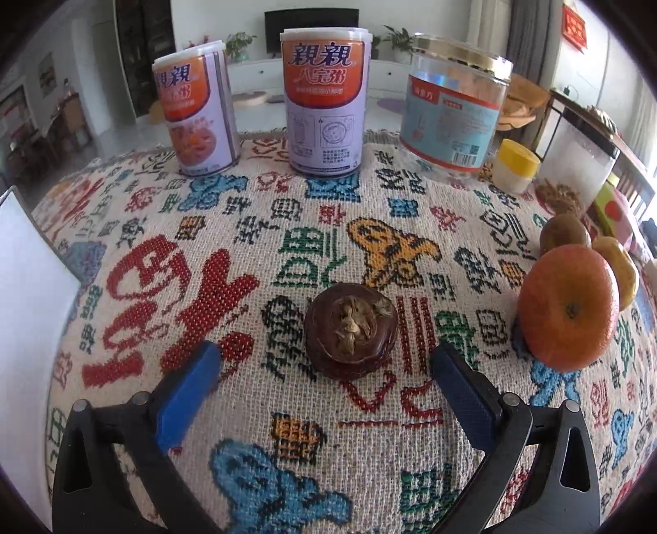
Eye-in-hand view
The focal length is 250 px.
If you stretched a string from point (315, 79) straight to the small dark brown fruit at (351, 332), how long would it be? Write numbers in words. fifteen centimetres
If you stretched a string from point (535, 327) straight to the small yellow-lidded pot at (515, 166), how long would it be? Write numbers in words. eighteen centimetres
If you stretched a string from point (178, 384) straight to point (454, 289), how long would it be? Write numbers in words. fourteen centimetres
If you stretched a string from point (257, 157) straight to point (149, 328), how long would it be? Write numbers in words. seventeen centimetres
